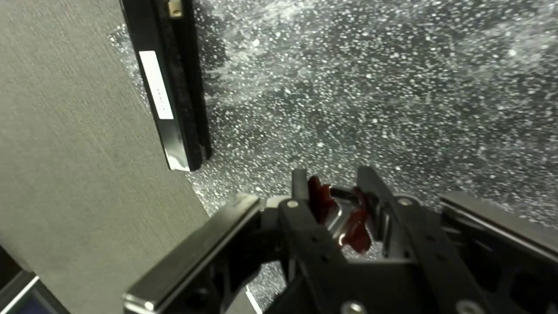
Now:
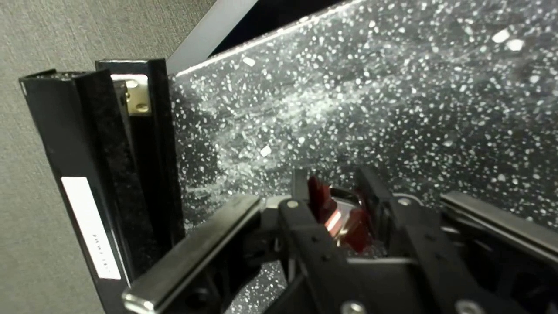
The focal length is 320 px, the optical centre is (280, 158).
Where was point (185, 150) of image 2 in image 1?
[205, 44]
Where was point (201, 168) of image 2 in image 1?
[216, 57]
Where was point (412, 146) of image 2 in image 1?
[346, 37]
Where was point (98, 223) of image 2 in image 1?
[161, 82]
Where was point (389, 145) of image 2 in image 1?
[332, 37]
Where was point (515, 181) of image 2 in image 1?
[405, 58]
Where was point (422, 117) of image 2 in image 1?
[351, 17]
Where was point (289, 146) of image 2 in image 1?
[272, 39]
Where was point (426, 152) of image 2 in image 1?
[354, 41]
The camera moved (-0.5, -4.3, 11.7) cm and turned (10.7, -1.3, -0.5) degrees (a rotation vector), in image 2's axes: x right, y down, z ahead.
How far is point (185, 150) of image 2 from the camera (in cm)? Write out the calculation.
Match in image 1: (205, 44)
Lens distortion: small
Without the rotation = (205, 44) rotated by (-10.7, 1.3, 0.5) degrees = (217, 108)
Disparity in y = 108 − 150 = -42 px
Pixels from centre = 108 − 158 = -50 px
Depth = (focal length × move down − pixels from centre × move ahead) / disparity = (320 × (-4.3) − (-50) × 11.7) / (-42) = (-1376 − (-585)) / (-42) = -791 / (-42) = 18.8 cm
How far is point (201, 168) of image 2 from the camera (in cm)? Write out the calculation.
Match in image 1: (216, 57)
Lens distortion: small
Without the rotation = (216, 57) rotated by (-10.7, 1.3, 0.5) degrees = (227, 120)
Disparity in y = 120 − 168 = -48 px
Pixels from centre = 120 − 158 = -38 px
Depth = (focal length × move down − pixels from centre × move ahead) / disparity = (320 × (-4.3) − (-38) × 11.7) / (-48) = (-1376 − (-444.6)) / (-48) = -931.4 / (-48) = 19.4 cm
